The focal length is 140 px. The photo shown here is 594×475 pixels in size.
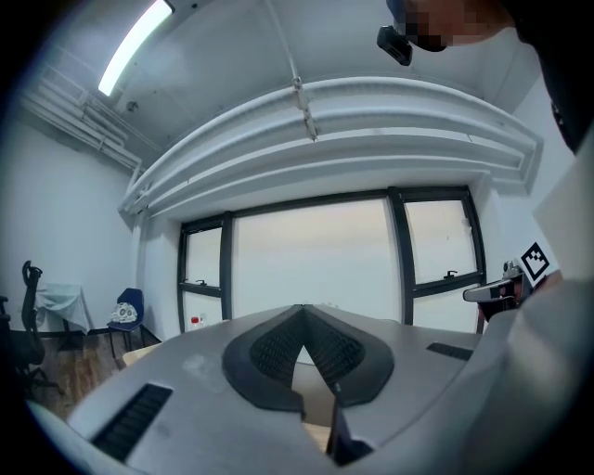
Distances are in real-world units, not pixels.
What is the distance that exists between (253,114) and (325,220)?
0.933 meters

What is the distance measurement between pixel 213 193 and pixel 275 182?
0.684 m

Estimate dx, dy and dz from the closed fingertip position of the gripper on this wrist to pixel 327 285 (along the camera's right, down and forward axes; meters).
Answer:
(0.223, 0.341, 0.991)

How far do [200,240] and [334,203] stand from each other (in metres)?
1.620

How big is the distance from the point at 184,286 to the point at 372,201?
92.39 inches

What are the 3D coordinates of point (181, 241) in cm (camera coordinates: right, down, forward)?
(-159.7, 6.3, 158.5)

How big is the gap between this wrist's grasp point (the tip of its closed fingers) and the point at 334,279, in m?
1.066

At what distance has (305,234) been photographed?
1.227 m

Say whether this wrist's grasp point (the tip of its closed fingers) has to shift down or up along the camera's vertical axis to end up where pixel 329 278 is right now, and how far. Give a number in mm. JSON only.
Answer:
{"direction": "down", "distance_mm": 288}

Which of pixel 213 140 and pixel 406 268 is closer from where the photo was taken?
pixel 213 140

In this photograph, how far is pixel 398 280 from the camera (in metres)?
0.962

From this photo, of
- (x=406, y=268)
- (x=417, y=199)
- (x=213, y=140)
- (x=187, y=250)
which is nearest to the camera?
(x=213, y=140)

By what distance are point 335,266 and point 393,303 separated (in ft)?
1.863

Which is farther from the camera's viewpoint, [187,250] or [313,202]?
[187,250]

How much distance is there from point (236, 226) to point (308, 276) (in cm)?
91.9

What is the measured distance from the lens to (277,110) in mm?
606

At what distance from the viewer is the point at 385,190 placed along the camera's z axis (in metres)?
1.077

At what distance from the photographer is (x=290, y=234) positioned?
1263mm

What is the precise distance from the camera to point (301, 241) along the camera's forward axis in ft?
4.021

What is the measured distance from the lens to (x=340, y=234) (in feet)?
3.783

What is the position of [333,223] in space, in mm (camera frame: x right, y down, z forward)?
(299, -121, 1184)

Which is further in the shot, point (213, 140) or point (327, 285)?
point (327, 285)

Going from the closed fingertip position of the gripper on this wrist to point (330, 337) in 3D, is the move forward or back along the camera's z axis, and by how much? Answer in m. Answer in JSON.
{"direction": "back", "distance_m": 0.046}

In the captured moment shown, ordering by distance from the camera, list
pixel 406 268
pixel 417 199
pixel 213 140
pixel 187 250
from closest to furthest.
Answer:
pixel 213 140 → pixel 406 268 → pixel 417 199 → pixel 187 250

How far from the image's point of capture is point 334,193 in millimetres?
1175

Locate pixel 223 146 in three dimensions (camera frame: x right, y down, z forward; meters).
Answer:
(-0.539, -0.650, 0.826)

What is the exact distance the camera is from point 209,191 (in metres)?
1.248
